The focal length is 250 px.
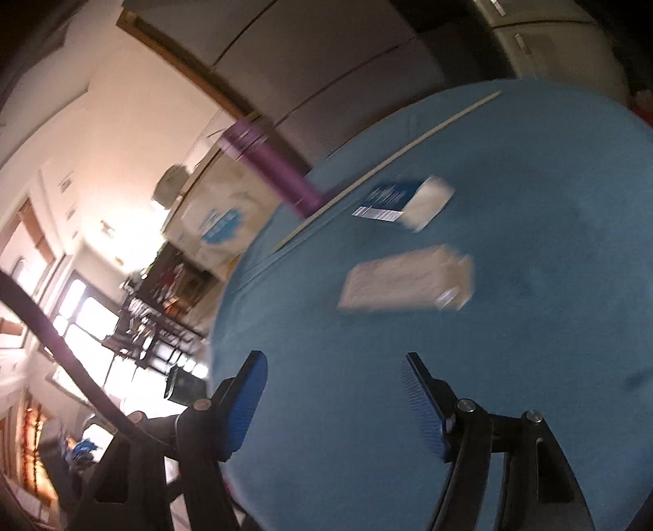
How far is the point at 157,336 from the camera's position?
218.3 centimetres

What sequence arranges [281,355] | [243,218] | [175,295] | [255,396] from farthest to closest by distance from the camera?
1. [175,295]
2. [243,218]
3. [281,355]
4. [255,396]

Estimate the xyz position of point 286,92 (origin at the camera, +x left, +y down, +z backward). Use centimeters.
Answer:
(14.2, -63.1, -62.5)

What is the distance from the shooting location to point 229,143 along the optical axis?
0.354m

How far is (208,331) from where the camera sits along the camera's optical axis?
2234 mm

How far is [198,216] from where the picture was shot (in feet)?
4.231

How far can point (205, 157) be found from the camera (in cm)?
94.7

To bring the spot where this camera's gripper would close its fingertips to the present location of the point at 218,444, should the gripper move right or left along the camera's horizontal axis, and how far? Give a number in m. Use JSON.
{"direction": "left", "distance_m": 0.035}

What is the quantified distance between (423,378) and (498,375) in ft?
0.293

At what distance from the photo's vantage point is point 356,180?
427 millimetres

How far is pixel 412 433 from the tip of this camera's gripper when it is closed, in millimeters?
89

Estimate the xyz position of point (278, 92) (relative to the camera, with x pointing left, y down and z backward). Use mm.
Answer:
(172, -639, -624)

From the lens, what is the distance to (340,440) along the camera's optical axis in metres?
0.179

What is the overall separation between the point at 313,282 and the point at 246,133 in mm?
283

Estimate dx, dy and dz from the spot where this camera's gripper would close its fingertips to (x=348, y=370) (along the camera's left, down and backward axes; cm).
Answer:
(-1.5, 3.8, -8.7)

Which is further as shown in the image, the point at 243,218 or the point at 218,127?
the point at 218,127

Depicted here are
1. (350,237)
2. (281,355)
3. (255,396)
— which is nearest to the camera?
(255,396)

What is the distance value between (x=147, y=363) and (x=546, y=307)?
293.3 cm

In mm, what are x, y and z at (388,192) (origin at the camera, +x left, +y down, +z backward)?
(-66, -110, -270)

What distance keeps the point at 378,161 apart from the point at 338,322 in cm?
32.7

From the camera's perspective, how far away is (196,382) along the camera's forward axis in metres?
1.533

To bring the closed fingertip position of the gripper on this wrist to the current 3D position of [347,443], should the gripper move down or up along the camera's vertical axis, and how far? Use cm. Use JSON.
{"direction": "down", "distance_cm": 8.8}

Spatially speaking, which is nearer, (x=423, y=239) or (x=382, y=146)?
(x=423, y=239)

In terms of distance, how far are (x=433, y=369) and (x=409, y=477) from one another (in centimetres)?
8.2

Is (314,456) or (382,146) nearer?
(314,456)

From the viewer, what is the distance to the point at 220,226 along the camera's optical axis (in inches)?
52.65

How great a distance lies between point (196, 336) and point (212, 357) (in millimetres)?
2172
